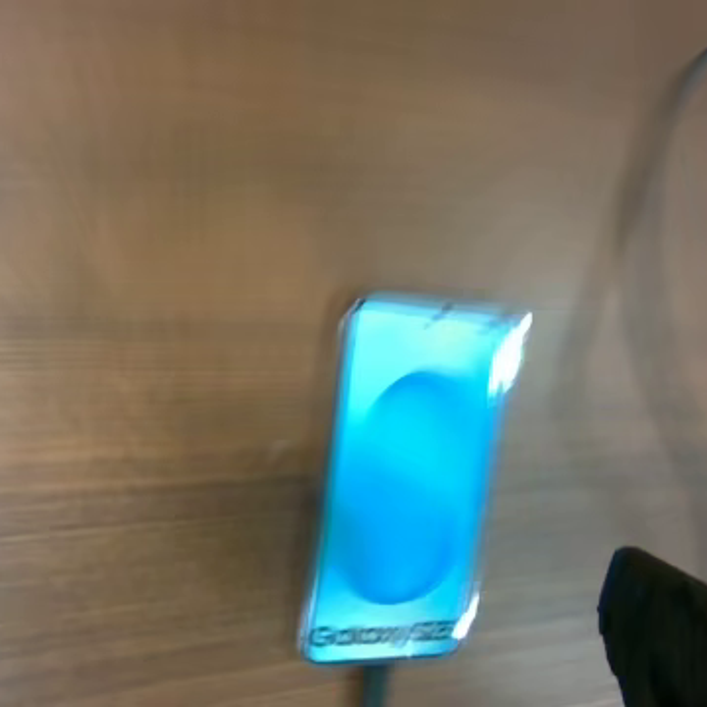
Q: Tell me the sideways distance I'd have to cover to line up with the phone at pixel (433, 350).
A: 0.051 metres to the right.
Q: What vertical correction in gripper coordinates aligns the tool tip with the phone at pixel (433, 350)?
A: 0.035 metres down.
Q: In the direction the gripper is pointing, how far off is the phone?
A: About 0.152 metres.
